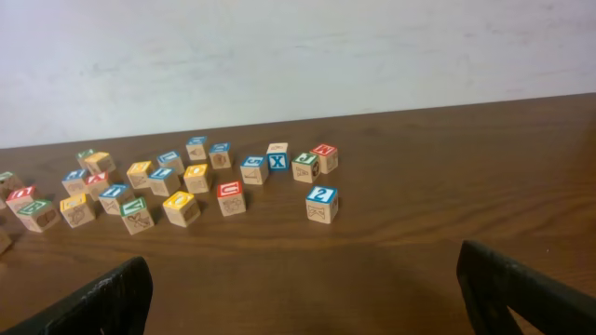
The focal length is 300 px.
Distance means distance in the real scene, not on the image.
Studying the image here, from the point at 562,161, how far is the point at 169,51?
2.106 ft

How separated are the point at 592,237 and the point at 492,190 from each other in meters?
0.098

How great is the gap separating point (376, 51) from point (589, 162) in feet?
1.131

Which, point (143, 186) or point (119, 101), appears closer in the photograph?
point (143, 186)

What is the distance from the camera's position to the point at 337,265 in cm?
29.9

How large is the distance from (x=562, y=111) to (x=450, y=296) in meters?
0.468

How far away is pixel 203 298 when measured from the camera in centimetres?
28.6

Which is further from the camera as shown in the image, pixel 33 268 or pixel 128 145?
pixel 128 145

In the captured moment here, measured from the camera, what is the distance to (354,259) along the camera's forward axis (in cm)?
30.3

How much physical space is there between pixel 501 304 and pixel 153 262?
33.7cm

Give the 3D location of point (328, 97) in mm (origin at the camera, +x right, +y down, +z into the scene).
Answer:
(65, -134, 590)

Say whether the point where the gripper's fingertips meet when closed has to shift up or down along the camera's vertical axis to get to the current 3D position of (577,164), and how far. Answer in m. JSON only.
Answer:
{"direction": "up", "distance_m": 0.037}

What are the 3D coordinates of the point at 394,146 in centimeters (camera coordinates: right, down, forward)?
(15.9, -3.1, 48.4)

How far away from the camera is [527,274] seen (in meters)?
0.067

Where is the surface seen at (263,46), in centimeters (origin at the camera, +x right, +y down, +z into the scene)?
(-5.8, -21.7, 54.5)

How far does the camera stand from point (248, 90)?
0.590 m

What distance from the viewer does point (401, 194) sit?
1.246ft

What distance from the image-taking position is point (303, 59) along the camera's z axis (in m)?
0.554

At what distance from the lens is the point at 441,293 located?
0.856 ft

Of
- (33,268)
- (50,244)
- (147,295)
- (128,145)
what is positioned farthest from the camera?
(128,145)

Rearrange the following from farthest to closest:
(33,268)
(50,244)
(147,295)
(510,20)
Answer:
1. (510,20)
2. (50,244)
3. (33,268)
4. (147,295)

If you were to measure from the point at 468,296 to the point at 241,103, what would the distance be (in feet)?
1.858

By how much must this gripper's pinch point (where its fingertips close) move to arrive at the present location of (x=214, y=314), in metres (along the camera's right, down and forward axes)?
(-0.072, 0.099, 0.174)

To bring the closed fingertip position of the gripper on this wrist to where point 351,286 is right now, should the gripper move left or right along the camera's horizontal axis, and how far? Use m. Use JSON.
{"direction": "right", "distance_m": 0.052}

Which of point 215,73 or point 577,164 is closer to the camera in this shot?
point 577,164

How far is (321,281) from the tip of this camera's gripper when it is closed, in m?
0.206

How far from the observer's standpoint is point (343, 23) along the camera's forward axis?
1.704 feet
